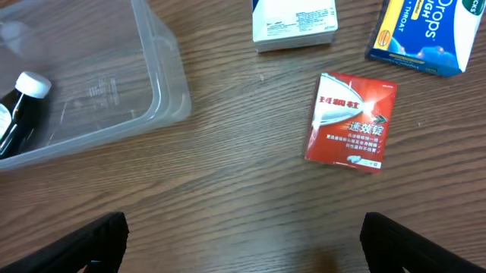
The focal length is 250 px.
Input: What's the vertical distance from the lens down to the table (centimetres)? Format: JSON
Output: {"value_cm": 27.8}
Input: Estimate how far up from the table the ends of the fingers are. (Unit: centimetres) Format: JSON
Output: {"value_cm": 18.5}
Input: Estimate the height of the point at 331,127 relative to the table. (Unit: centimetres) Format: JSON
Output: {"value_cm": 2.9}
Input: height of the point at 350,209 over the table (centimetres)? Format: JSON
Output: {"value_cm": 0.0}
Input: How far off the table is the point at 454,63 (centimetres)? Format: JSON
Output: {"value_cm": 3.0}
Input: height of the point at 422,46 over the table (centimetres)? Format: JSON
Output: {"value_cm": 3.0}
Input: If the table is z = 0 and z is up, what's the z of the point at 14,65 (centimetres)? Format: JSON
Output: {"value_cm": 0.0}
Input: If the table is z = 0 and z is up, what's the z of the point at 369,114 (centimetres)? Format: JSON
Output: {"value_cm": 2.9}
